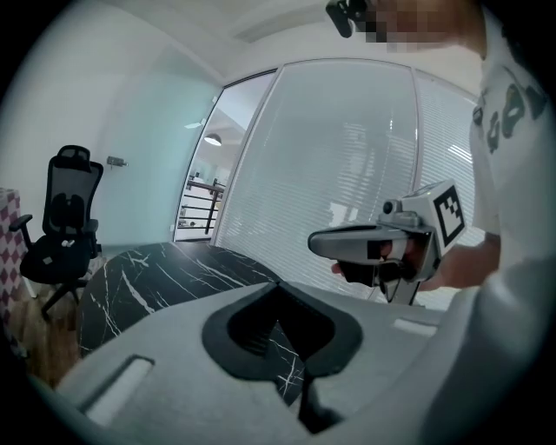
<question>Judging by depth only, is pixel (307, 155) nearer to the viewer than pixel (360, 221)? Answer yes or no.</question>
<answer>No.</answer>
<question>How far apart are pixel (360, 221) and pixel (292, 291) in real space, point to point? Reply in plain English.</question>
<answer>645 mm or so.</answer>
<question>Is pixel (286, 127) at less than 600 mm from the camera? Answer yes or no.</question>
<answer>No.</answer>
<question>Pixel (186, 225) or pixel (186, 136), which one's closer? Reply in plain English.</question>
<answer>Pixel (186, 136), it seems.</answer>
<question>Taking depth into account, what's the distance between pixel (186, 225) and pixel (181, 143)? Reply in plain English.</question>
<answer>Roughly 1319 mm in a straight line.</answer>
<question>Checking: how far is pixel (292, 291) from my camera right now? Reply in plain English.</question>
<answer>Roughly 90 mm from the viewpoint.</answer>
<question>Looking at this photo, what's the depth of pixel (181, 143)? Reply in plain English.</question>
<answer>Maybe 1287 mm.</answer>
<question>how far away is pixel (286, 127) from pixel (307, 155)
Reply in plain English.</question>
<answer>~292 mm</answer>
